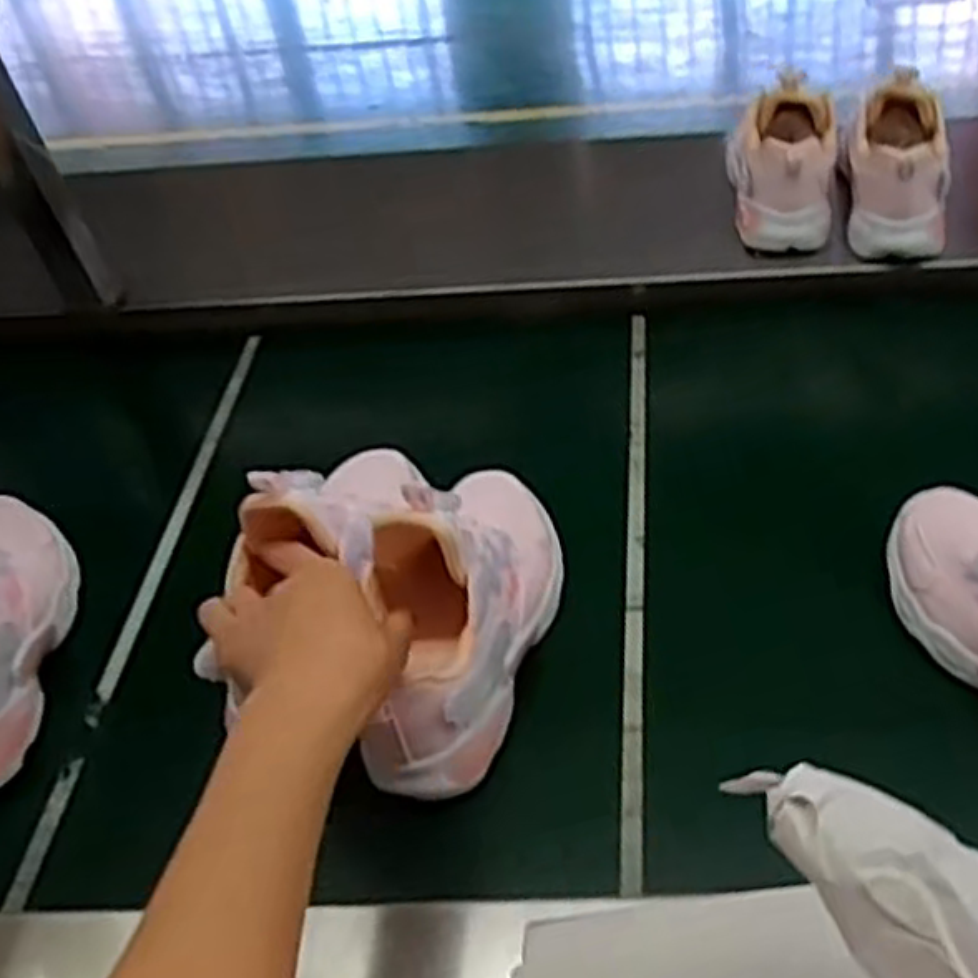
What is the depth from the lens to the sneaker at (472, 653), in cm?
58.1
